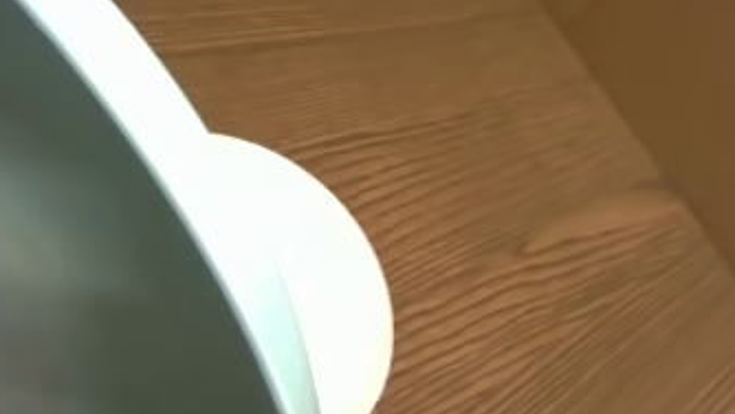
viewer distance to the white plate @ (328,278) ... 16.2 inches
dist the white plate @ (328,278) to the spot at pixel (293,216) ... 1.6 inches
distance from camera to the spot at pixel (293,216) ... 16.5 inches
the spot at pixel (452,216) camera distance ... 20.2 inches
the spot at pixel (454,190) rearward offset from the spot at pixel (342,249) ... 4.3 inches
depth at the spot at pixel (163,159) ... 2.8 inches
farther item, the spot at pixel (60,285) vs the spot at pixel (505,188) ... the spot at pixel (505,188)
Euclidean distance the spot at pixel (342,249) to the spot at pixel (505,188) ... 7.6 inches
